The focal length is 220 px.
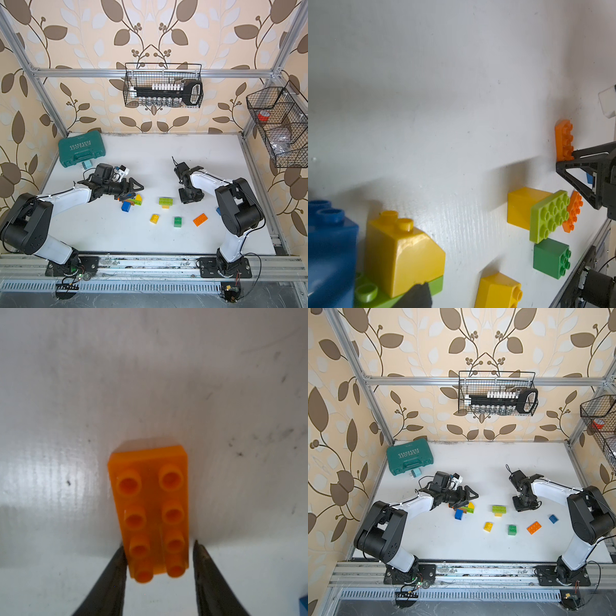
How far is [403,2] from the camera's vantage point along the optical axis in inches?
5.62

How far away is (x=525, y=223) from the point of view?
0.706 feet

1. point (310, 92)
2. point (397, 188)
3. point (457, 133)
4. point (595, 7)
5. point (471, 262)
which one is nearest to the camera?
point (310, 92)

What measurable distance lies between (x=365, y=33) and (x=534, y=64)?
16.4 centimetres

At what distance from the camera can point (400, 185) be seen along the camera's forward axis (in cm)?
15.0

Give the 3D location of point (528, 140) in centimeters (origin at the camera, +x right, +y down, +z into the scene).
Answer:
(7.4, -1.5, 24.1)

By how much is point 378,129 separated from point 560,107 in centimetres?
23.8

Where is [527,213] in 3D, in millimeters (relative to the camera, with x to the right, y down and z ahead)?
(65, 56, 210)

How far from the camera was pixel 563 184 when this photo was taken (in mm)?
323

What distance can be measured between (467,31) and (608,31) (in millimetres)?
386

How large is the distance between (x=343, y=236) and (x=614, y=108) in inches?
10.54

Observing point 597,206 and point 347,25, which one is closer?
point 347,25

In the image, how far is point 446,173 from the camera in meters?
0.172

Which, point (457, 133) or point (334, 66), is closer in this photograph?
point (334, 66)

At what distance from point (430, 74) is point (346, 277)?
0.113m

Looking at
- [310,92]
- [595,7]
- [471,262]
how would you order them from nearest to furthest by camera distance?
[310,92]
[471,262]
[595,7]

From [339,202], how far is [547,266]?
0.243 metres

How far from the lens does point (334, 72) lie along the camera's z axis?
0.126 meters

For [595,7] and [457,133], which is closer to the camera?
[457,133]

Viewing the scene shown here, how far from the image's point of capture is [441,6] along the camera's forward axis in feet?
0.518

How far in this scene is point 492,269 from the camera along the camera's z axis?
0.726 feet

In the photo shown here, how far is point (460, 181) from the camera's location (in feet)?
0.596

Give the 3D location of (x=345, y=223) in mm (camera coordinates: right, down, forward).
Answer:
(-46, 28, 106)
